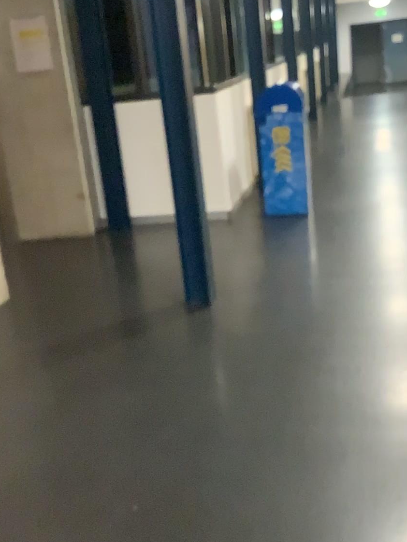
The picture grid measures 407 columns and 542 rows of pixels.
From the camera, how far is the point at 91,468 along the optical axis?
2.88 meters

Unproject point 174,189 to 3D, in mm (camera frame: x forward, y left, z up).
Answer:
(4382, 161, 454)

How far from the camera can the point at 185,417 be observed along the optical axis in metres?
3.21

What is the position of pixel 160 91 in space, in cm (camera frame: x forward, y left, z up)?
(431, 24, 98)

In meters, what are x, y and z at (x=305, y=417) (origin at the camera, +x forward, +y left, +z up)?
(3.08, -0.40, -0.58)

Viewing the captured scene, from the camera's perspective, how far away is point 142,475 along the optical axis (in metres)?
2.79

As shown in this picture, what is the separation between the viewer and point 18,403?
3.51 metres

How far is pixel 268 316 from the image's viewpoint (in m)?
4.23

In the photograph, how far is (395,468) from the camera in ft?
8.65

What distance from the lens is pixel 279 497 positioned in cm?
256

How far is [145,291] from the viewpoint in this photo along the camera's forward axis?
4872 mm

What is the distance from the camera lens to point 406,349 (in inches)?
142
